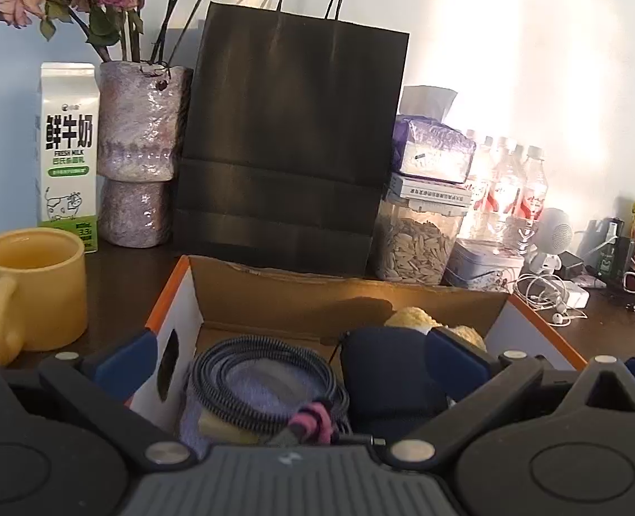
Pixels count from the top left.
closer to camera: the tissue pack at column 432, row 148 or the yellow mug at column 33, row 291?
yellow mug
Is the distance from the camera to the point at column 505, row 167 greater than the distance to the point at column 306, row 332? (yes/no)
yes
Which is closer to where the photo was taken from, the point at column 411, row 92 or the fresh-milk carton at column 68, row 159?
fresh-milk carton at column 68, row 159
